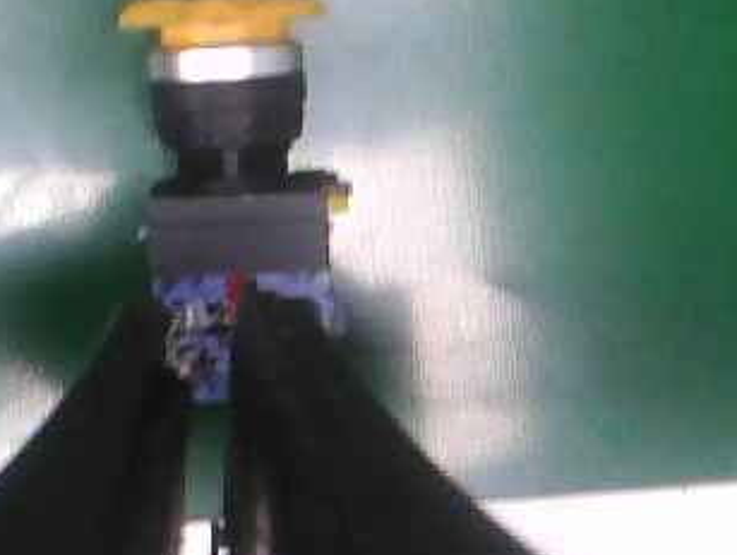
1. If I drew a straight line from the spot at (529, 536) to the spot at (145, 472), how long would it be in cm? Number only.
24.9
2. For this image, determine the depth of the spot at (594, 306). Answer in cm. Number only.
24.8
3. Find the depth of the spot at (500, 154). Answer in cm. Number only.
24.0
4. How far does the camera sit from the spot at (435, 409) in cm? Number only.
24.6
